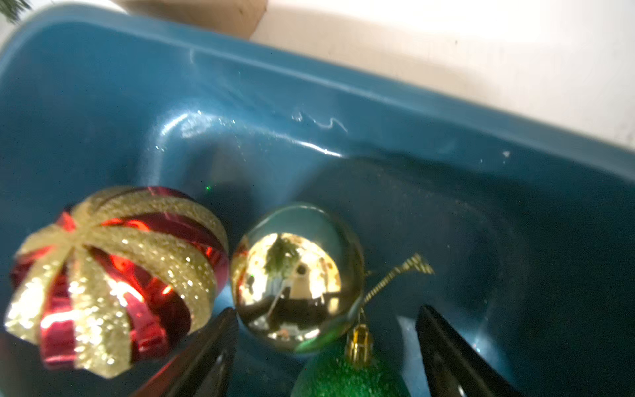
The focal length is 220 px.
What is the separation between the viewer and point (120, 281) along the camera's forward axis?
7.6cm

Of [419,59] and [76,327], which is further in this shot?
[419,59]

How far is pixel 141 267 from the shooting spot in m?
0.080

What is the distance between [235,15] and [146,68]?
0.161 ft

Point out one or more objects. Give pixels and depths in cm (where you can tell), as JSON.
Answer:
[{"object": "green bauble", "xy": [347, 374]}, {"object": "gold bauble", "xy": [297, 278], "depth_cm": 8.0}]

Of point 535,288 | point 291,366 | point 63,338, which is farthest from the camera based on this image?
point 291,366

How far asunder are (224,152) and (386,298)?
12.5 centimetres

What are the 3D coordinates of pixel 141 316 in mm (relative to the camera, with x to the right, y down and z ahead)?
(-65, 41, 80)

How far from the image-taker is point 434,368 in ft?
0.283

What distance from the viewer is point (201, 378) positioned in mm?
78

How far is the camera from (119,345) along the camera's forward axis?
0.257ft

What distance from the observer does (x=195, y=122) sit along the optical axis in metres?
0.138

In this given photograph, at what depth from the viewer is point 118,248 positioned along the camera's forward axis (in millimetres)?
78

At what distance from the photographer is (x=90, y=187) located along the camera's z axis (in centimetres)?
12.1

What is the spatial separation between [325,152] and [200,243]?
0.075 metres

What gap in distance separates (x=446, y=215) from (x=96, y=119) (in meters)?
0.183

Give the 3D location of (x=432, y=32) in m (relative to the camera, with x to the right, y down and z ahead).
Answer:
(0.056, -0.076, 0.112)

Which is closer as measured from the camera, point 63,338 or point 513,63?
point 63,338
